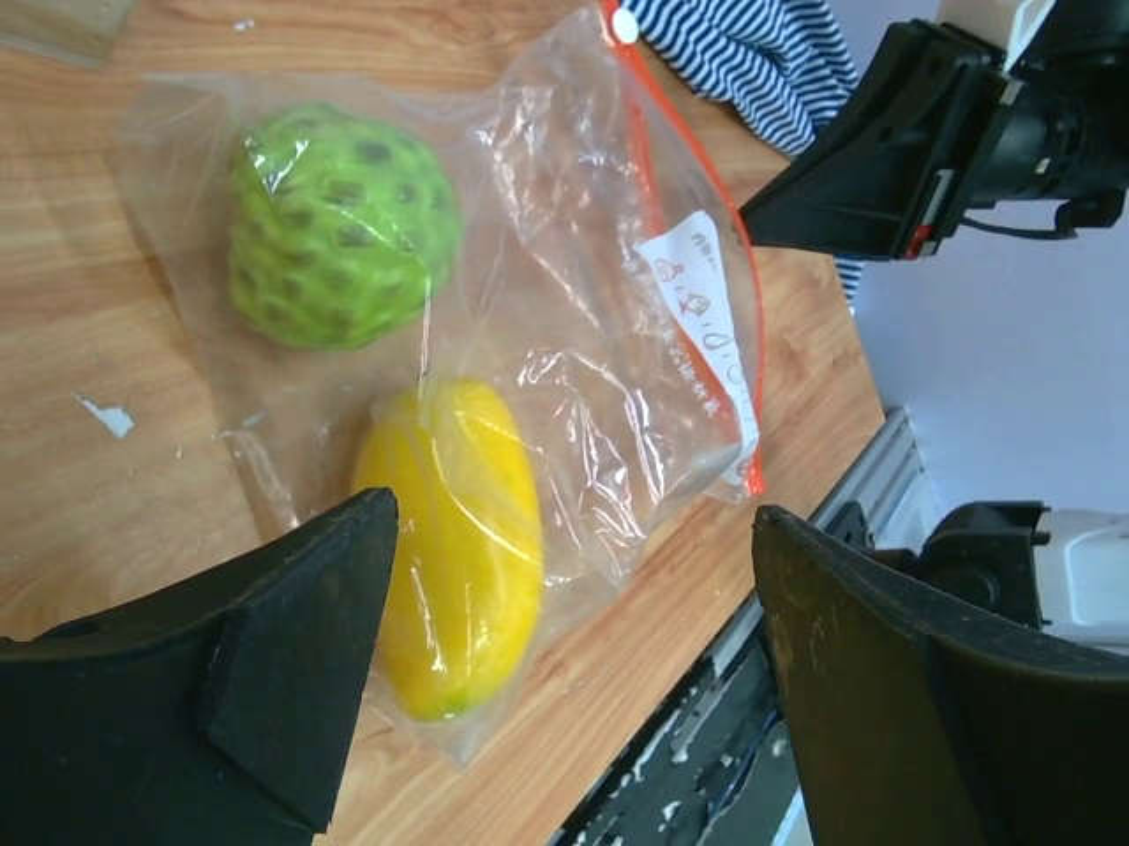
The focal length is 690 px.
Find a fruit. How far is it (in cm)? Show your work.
Position in the image: (346, 221)
Opposite edges: (345, 115), (345, 348)
Apparent size = 348 - 115 = 233 px
Actual size ≈ 6.8 cm
Distance = focal length * actual size / apparent size = 690 * 6.8 / 233 = 20.1 cm
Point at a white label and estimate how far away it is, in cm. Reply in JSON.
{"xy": [683, 256], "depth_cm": 28.7}
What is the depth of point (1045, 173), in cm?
30.8
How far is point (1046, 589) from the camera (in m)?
0.394
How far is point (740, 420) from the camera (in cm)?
28.6
